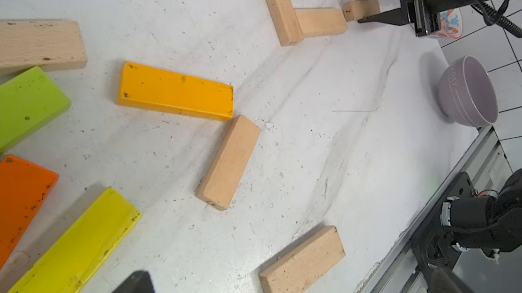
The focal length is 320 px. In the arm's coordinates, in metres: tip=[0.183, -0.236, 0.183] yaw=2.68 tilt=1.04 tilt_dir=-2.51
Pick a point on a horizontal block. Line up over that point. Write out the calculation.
Horizontal block: pixel (320, 22)
Going straight down, the gripper lands at: (134, 264)
Error right in the picture ≈ 0.168 m
Error up in the picture ≈ 0.251 m
Picture right, in the arm's axes = (cos(yaw), sin(yaw)) = (cos(2.68), sin(2.68)) = (-0.895, 0.445)
Picture up, in the arm's axes = (-sin(yaw), cos(yaw)) = (-0.445, -0.895)
Move = error right × picture right + error up × picture up = 0.168 × (-0.895, 0.445) + 0.251 × (-0.445, -0.895) = (-0.262, -0.150) m
New position = tip + move = (0.183, -0.236) + (-0.262, -0.150) = (-0.079, -0.386) m
Length of the move = √((-0.262)² + (-0.150)²) = 0.302 m
Lined up already (within 0.02 m)? 0.302 ≥ 0.02, so no
